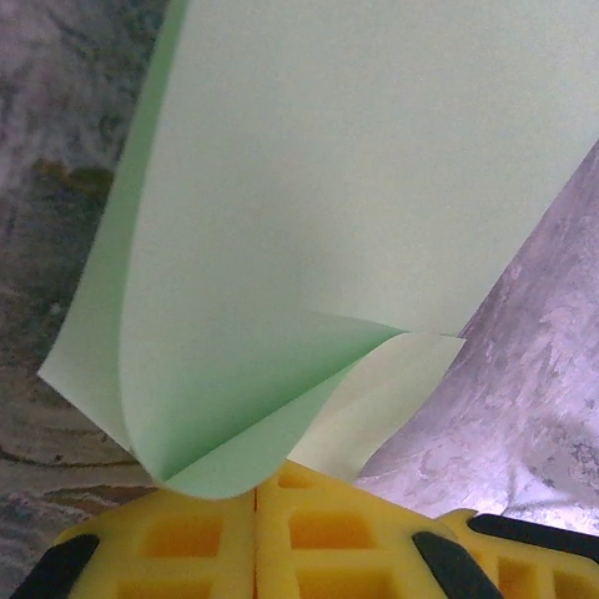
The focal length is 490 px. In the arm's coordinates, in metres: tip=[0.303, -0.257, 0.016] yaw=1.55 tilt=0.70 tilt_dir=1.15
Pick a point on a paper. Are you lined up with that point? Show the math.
Paper: pixel (337, 171)
Spot straight below the gripper: (246, 476)
Offset right in the picture: about 0.015 m
Offset up in the picture: about 0.058 m
Picture right, in the arm's axes = (cos(yaw), sin(yaw)) = (cos(1.55), sin(1.55)) = (0.021, 1.000)
Picture up, in the arm's axes = (-sin(yaw), cos(yaw)) = (-1.000, 0.021)
Move = offset right * picture right + offset up * picture up = 0.015 * (0.021, 1.000) + 0.058 * (-1.000, 0.021) = (-0.058, 0.016) m
Target = tip + move = (0.303, -0.257) + (-0.058, 0.016) = (0.245, -0.241) m
Length of the move = sqrt((-0.058)^2 + 0.016^2) = 0.060 m
Lined up (within 0.02 m)? 0.060 >= 0.02, so no
